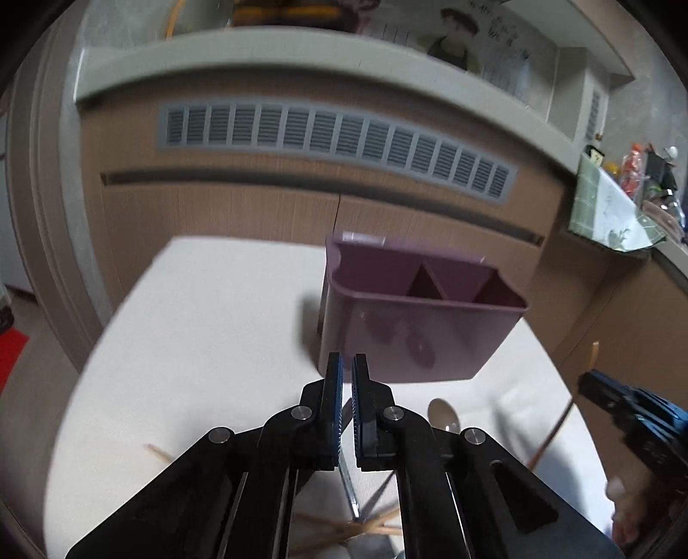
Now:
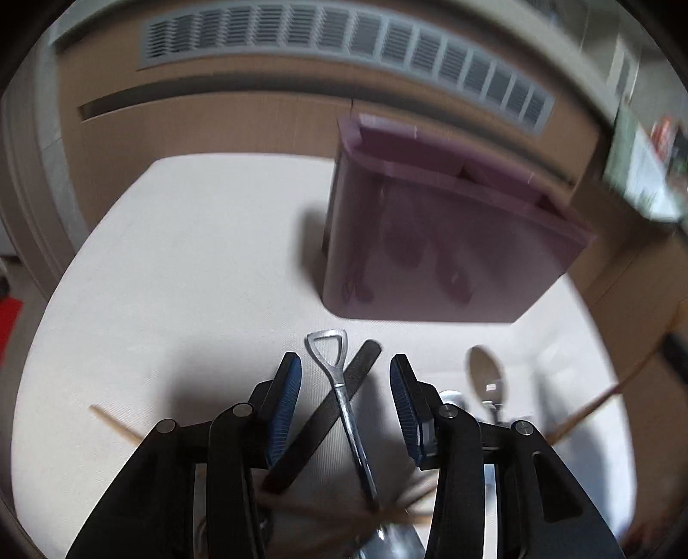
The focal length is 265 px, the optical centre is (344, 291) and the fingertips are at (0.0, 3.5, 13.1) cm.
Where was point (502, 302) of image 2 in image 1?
[459, 364]
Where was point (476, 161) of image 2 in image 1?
[431, 258]
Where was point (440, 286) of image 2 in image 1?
[409, 355]
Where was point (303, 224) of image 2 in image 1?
[301, 310]
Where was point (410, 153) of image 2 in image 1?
[379, 262]
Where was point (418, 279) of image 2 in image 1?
[390, 352]
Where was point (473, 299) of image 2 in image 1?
[436, 364]
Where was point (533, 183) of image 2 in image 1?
[485, 263]
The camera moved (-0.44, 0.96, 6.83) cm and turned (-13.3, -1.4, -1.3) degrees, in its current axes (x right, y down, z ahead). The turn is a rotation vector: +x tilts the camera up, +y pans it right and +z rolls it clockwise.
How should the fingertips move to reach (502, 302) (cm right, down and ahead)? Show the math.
Match in image 1: (459, 364)
Lens distortion: too large to triangulate
Depth by eye: about 16.9 cm
Right of the camera: about 11.5 cm
Down from the camera: about 0.8 cm
Offset = (right, down, depth) - fingertips = (11.5, 0.8, 16.9) - (0.0, 3.5, 13.1) = (11.5, -2.7, 3.8) cm
Would the fingertips close on that exact spot? no
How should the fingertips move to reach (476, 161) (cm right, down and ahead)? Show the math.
Match in image 1: (431, 258)
Lens distortion: too large to triangulate
Depth by eye: about 16.0 cm
Right of the camera: about 9.6 cm
Down from the camera: about -9.5 cm
Offset = (right, down, depth) - fingertips = (9.6, -9.5, 16.0) - (0.0, 3.5, 13.1) = (9.6, -13.0, 2.9) cm
Would the fingertips close on that exact spot? no
